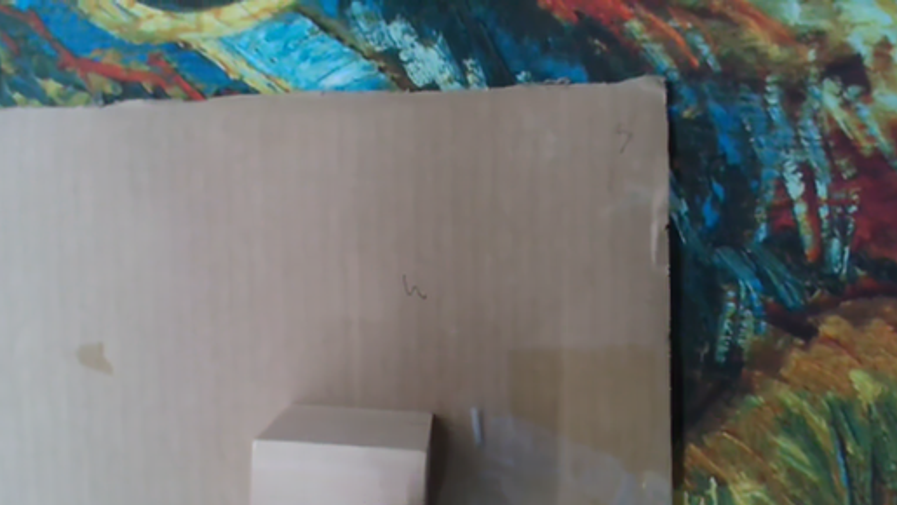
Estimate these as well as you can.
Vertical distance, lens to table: 0.327 metres
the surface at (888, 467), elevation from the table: 0.000 metres
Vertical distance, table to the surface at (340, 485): 0.066 metres
